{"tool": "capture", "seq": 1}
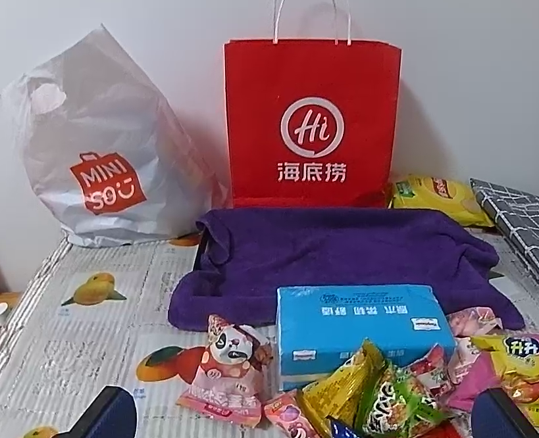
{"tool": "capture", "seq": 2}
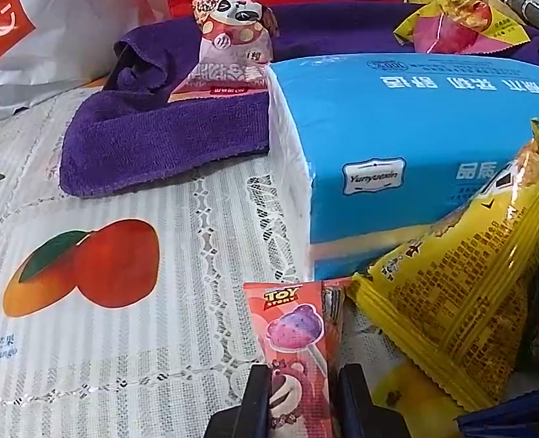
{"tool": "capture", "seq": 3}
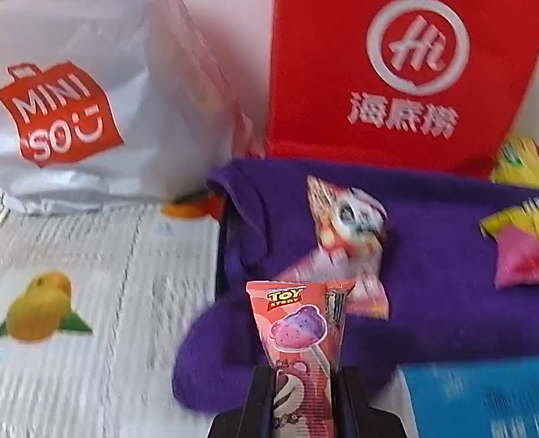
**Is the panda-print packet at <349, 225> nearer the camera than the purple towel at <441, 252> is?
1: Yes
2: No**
1

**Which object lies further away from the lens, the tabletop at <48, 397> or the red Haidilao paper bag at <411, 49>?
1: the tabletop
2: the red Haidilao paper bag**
2

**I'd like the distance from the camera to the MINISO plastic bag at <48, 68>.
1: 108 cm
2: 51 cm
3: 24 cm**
3

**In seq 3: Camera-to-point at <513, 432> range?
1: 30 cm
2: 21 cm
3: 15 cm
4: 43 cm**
3

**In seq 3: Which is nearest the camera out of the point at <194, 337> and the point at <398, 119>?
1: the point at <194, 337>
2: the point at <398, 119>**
1

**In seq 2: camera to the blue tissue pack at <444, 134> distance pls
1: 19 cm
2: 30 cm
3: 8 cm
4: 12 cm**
4

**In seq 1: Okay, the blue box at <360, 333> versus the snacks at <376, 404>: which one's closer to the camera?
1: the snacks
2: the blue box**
1

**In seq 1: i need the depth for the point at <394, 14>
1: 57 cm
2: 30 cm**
1

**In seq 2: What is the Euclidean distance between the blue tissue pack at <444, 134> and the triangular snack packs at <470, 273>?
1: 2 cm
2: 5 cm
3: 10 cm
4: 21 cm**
2

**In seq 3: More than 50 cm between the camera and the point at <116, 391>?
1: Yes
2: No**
2

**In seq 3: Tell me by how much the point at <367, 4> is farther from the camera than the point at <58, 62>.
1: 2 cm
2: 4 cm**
2

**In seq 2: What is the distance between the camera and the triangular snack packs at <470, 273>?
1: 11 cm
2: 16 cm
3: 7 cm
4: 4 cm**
1

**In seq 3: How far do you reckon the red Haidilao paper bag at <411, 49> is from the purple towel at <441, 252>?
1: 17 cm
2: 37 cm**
1

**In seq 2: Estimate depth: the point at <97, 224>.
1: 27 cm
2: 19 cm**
2

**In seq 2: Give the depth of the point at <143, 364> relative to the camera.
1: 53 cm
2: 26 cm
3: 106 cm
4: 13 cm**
4

